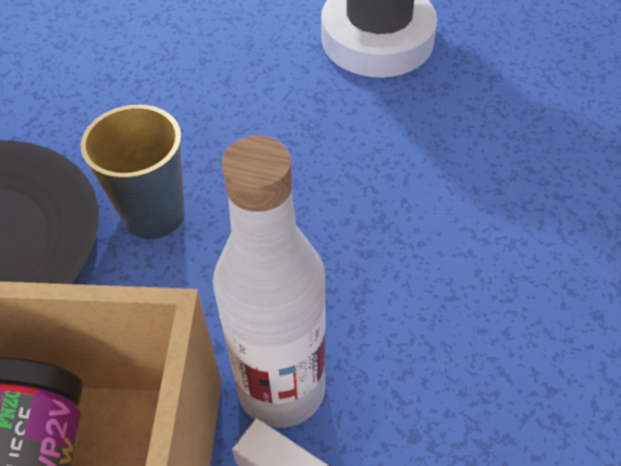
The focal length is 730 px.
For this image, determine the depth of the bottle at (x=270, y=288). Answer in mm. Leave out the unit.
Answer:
364
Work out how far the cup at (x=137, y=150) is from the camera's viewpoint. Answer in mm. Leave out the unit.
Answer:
573
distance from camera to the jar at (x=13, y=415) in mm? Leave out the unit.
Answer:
391
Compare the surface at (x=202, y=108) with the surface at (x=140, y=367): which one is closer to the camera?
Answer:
surface at (x=140, y=367)
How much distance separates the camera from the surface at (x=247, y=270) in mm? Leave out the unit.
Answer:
360
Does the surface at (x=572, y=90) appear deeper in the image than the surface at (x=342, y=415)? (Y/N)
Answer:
Y
